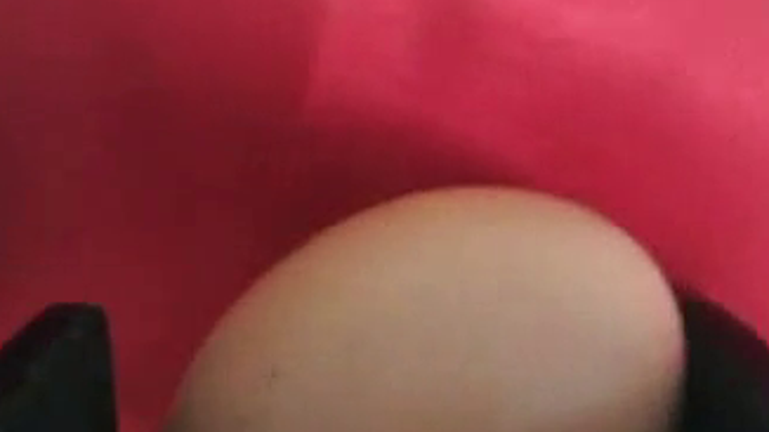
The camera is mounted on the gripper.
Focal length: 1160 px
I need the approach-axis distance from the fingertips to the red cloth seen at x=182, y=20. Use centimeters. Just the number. 1.9
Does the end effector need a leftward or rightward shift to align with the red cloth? left
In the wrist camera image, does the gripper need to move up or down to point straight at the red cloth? up
